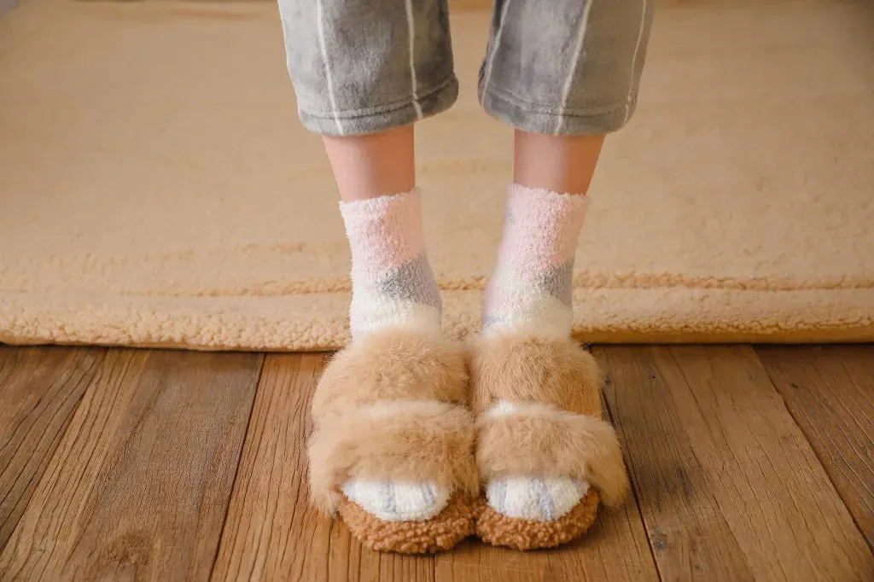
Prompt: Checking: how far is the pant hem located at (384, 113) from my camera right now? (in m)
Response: Approximately 0.949 metres.

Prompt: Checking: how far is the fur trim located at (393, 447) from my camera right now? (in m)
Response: Approximately 0.970 metres.

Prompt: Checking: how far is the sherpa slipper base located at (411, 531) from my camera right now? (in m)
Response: Approximately 0.967 metres.

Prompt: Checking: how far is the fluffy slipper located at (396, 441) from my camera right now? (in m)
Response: Approximately 0.972 metres.

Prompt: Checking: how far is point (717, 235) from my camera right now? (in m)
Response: Approximately 1.353 metres.

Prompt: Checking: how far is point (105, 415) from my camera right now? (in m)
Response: Approximately 1.131 metres.

